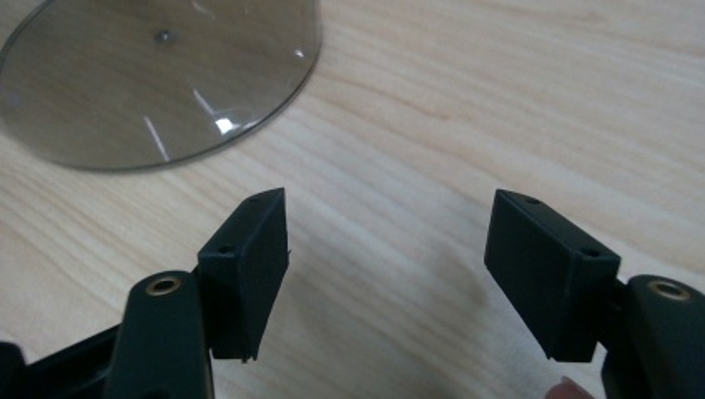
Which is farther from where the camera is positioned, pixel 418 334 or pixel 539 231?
pixel 418 334

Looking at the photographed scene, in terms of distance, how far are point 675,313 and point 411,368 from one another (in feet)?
0.206

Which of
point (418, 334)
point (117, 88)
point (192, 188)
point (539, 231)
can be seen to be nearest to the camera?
point (539, 231)

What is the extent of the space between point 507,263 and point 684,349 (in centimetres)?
3.7

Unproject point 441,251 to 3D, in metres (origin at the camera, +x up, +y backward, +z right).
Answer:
(-0.017, -0.116, 0.029)

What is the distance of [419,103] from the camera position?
0.147 m

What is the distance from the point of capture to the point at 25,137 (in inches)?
5.50

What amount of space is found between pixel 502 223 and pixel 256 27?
14.2cm

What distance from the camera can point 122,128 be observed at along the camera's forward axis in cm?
14.1

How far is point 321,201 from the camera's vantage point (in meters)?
0.126

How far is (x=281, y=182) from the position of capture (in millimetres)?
130

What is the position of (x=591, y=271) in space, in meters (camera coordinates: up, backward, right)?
(-0.013, -0.064, 0.043)

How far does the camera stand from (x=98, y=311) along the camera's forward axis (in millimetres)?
108

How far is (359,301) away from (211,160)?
75mm

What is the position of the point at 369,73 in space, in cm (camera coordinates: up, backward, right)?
(5.3, -15.5, 0.8)

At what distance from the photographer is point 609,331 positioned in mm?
65

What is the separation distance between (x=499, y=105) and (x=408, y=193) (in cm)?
5.7

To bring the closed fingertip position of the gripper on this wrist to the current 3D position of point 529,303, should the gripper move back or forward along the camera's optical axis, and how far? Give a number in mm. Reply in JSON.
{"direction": "back", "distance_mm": 35}

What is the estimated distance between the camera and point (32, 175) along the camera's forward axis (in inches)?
5.19

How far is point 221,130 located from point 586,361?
13.2cm

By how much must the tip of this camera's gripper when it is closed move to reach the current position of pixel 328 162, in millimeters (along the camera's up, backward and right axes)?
(20, -21, -17)

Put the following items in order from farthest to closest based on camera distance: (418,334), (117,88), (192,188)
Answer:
(117,88) > (192,188) > (418,334)

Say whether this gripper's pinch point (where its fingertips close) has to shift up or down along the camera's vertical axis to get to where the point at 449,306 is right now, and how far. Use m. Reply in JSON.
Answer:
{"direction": "down", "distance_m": 0.026}

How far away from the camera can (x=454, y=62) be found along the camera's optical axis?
15.8 centimetres

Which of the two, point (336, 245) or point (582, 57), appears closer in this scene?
point (336, 245)

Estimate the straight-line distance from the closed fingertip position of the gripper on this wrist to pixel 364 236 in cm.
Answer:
1.0

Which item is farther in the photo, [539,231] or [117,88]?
[117,88]
